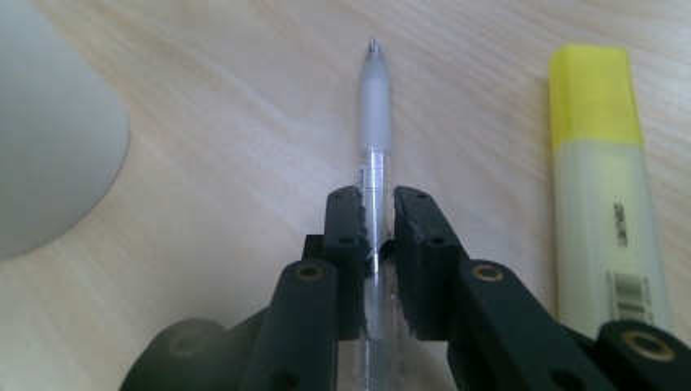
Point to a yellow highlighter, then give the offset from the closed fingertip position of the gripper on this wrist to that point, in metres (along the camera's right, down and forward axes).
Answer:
(602,163), offset (0.069, -0.016, -0.006)

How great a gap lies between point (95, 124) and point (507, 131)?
145mm

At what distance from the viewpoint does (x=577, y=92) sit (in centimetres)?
11.8

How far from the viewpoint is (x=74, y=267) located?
11.7cm

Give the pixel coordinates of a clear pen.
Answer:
(375, 90)

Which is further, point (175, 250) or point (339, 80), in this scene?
point (339, 80)

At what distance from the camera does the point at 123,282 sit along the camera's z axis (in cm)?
11.5

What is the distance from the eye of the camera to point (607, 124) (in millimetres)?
111

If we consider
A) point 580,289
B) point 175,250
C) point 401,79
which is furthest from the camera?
point 401,79

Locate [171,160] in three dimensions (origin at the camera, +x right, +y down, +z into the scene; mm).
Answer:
(-65, -13, 132)

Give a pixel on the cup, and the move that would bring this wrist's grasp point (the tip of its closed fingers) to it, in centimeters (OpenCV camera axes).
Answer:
[49, 139], offset (-9.5, -2.3, -1.0)

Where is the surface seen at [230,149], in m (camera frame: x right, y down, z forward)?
(-0.043, -0.017, 0.133)

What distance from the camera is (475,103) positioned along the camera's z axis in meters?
0.136

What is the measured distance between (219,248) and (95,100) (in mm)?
67

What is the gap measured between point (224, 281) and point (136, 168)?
0.057 m

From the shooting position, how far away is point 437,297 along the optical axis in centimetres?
7.4

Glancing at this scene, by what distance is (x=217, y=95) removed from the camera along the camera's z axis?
14.3 cm

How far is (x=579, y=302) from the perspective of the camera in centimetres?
9.4

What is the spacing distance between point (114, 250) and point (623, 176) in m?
0.163

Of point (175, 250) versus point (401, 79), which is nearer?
point (175, 250)
